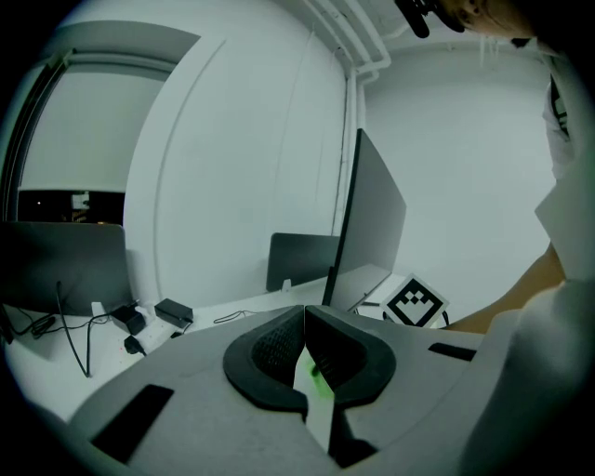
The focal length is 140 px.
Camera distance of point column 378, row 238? 33.4 cm.
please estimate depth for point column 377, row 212 28.8 cm.
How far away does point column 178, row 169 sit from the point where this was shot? 33.7 cm.
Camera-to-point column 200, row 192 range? 40.7 cm.
